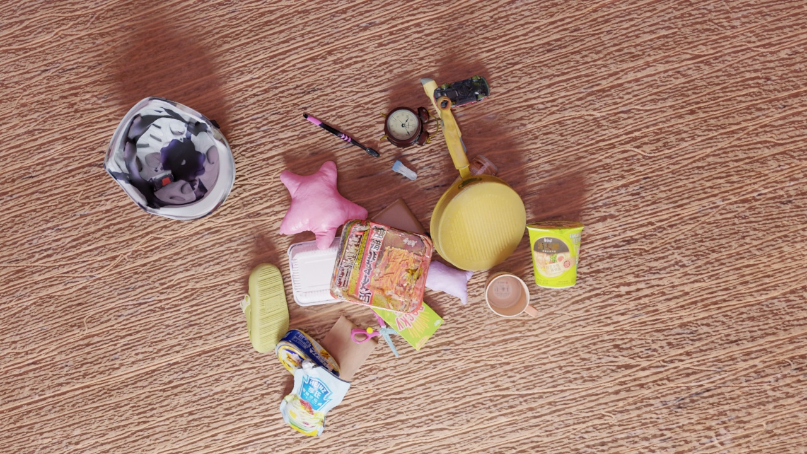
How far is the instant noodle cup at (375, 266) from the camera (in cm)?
115.0
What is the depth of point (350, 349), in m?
1.23
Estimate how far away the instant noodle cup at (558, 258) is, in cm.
115.8
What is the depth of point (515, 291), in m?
1.12
